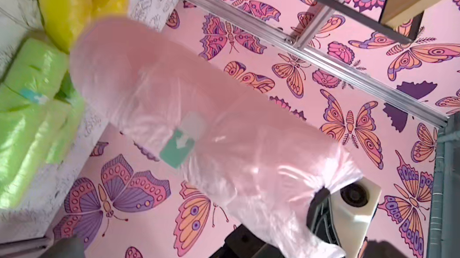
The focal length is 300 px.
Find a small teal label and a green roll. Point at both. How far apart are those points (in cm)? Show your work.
Small teal label: pixel (179, 140), depth ≈ 14.0 cm
Green roll: pixel (5, 132), depth ≈ 30.1 cm
Offset across the image ≈ 20.1 cm
Depth offset = 30.1 − 14.0 = 16.1 cm
Straight-line distance = √(offset across the image² + depth offset²) = √(20.1² + 16.1²) = 25.8 cm
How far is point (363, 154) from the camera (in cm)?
92.1
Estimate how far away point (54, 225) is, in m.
0.690
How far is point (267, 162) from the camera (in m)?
0.140
